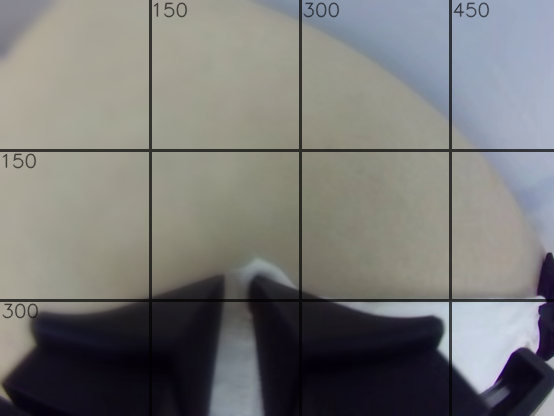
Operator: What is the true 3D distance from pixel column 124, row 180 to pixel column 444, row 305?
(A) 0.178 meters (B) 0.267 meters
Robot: (B) 0.267 meters
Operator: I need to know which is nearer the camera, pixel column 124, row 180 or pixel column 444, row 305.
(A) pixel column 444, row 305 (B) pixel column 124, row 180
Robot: (B) pixel column 124, row 180
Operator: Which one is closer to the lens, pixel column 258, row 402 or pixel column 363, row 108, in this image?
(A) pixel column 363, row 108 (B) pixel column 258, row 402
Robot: (B) pixel column 258, row 402
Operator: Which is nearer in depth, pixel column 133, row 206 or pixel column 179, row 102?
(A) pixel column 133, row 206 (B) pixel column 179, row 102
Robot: (A) pixel column 133, row 206
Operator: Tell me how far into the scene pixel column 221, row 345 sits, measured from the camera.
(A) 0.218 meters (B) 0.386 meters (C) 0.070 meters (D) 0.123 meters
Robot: (D) 0.123 meters
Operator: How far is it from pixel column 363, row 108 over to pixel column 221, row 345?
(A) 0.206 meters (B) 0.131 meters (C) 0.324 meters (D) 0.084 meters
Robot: (A) 0.206 meters
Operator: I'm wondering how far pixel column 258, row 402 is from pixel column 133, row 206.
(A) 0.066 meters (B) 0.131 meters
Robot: (B) 0.131 meters
